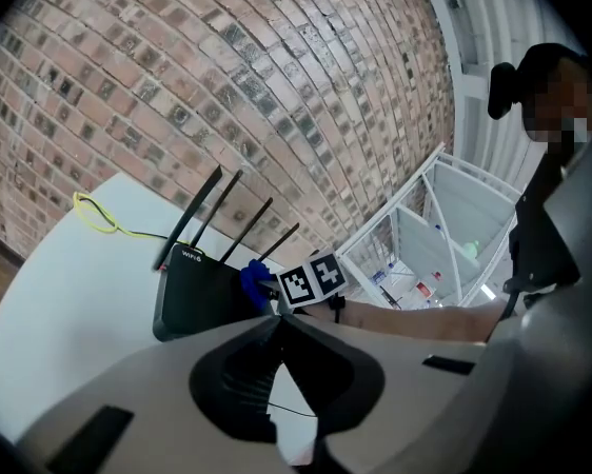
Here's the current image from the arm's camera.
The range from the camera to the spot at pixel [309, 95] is fifteen inches.
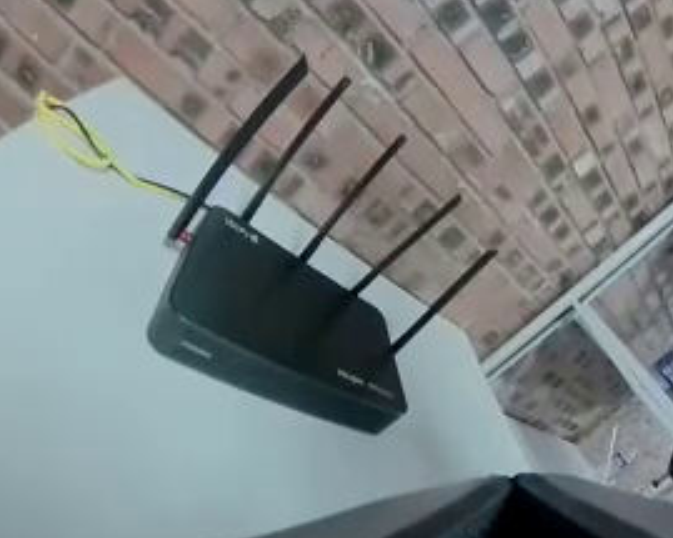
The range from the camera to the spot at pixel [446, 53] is twenty-one inches.
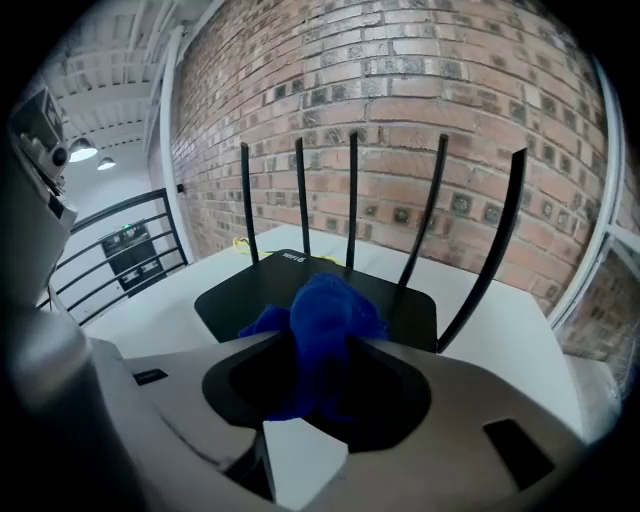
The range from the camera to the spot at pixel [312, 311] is four inches.
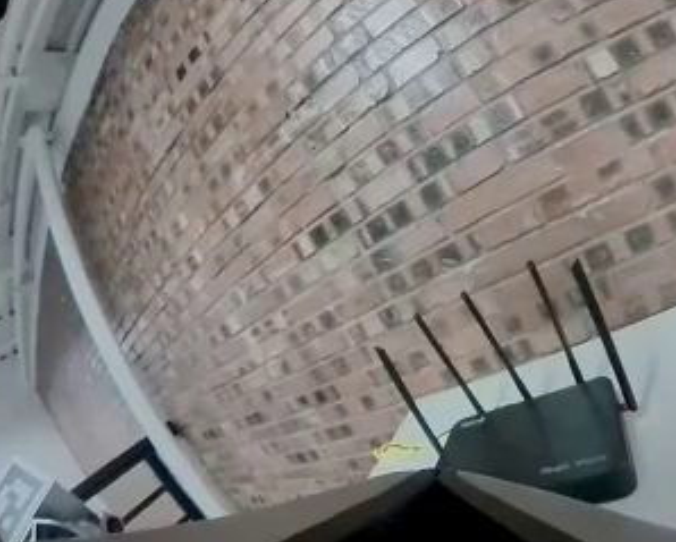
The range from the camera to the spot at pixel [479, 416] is eighteen inches.
